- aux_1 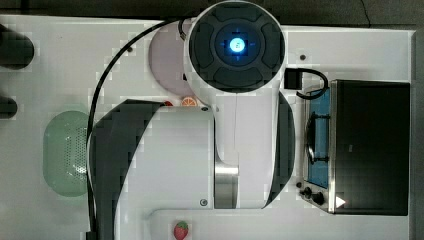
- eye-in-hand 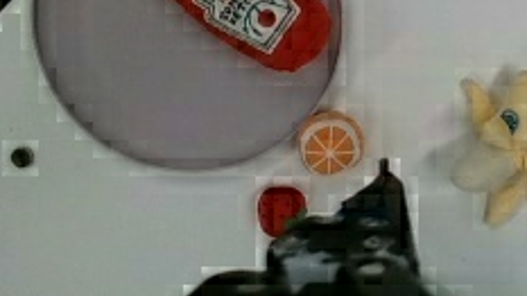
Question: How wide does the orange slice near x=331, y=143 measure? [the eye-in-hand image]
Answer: 5.0 cm, roughly.

